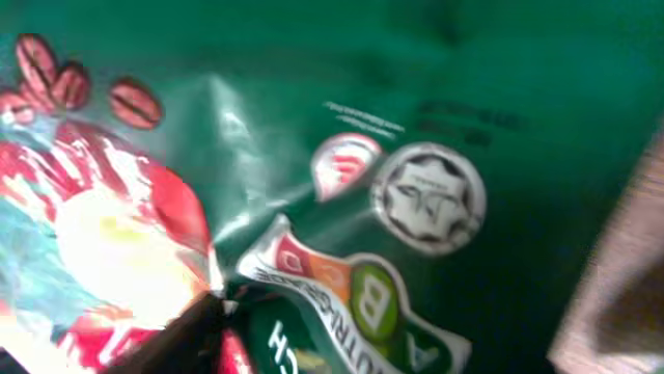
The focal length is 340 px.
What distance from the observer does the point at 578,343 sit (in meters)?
0.103

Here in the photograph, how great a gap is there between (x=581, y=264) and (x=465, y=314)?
38mm

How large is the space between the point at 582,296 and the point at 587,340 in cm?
1.4

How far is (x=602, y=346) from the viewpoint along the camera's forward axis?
10.0 centimetres

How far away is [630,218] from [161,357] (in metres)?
0.116

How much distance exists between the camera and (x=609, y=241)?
0.306 feet

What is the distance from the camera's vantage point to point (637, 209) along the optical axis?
0.088 m

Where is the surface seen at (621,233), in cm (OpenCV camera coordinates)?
(7.9, 1.2, 9.1)

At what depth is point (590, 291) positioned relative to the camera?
0.098 metres

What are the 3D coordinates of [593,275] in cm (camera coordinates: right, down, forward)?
(7.6, 2.5, 9.7)

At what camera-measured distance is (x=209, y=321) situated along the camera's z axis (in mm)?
73

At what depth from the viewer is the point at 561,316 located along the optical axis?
0.341 ft

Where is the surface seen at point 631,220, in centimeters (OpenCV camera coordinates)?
(8.0, 0.9, 9.0)

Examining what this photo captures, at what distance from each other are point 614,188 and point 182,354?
0.365ft

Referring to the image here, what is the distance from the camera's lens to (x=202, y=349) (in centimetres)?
6.6

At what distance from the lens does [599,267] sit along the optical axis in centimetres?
9.6
